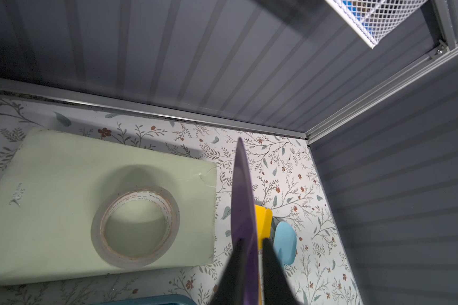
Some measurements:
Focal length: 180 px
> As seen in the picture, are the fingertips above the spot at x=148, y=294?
yes
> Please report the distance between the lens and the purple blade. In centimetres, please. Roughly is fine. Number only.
10
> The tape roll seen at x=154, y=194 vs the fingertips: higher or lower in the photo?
higher
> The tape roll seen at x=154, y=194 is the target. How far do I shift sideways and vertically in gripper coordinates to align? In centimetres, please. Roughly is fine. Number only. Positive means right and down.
-14, 9
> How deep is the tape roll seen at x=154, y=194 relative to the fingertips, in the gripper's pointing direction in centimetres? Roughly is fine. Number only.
14
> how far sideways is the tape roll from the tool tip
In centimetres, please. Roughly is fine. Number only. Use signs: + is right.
-14
